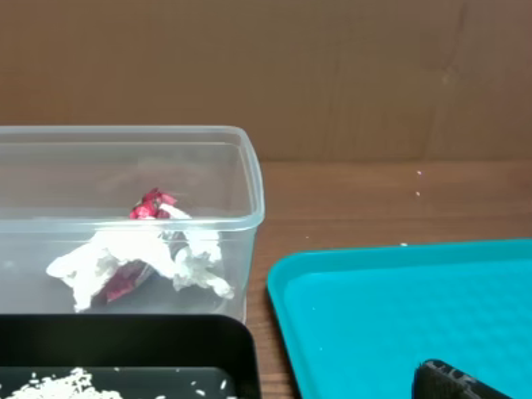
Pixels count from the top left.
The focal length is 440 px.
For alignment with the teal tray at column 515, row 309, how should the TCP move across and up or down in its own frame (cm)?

Right: 25.3 cm, down: 14.8 cm.

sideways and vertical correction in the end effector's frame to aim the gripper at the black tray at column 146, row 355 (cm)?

Left: 3.9 cm, down: 14.0 cm.

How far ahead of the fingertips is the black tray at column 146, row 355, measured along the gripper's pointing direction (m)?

0.157 m.

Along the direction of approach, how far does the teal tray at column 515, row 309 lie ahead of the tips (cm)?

21.8 cm.

